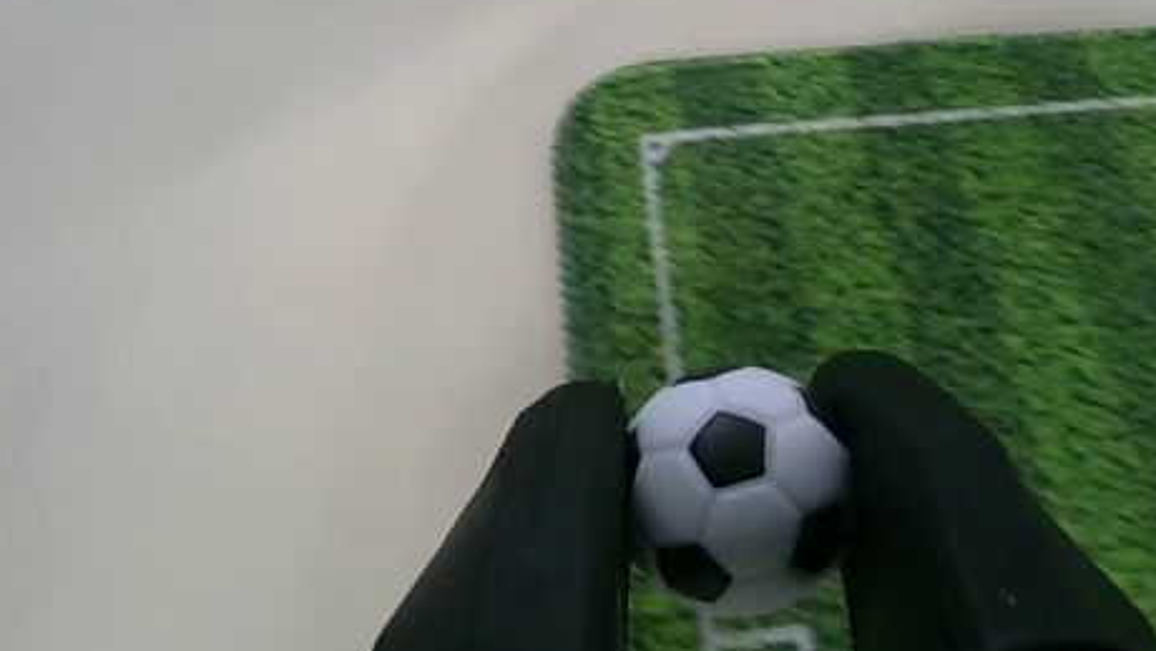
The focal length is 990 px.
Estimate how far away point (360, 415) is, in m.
0.129
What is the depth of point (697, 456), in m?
0.086
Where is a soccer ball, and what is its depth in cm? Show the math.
Position in the image: (737, 501)
Edge pixels: (736, 370), (743, 612)
Span in pixels = √((743 − 736)² + (612 − 370)²) = 242 px
Actual span ≈ 2.2 cm
Distance from the camera = focal length × actual span / span in pixels = 990 × 2.2 / 242 = 9.0 cm
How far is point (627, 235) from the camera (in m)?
0.135
